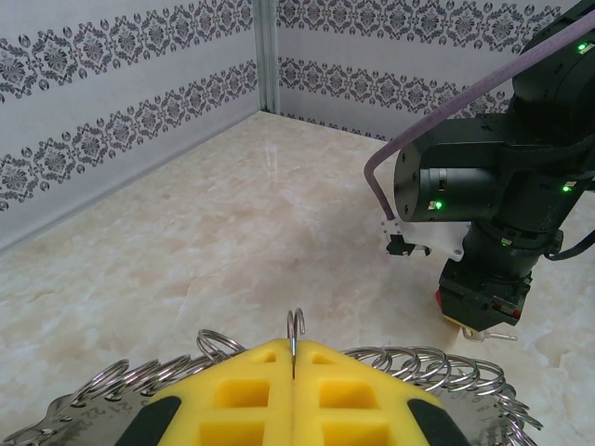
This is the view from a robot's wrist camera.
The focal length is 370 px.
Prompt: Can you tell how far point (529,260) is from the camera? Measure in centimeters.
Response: About 28.2cm.

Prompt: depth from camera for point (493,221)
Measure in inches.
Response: Maybe 10.7in.

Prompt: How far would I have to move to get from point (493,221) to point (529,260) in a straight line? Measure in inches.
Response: That's roughly 1.8in.

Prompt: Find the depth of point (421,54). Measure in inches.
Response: I'd estimate 26.9in.

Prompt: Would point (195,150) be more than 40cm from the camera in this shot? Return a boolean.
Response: True

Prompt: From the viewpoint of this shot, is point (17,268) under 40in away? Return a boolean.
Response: True

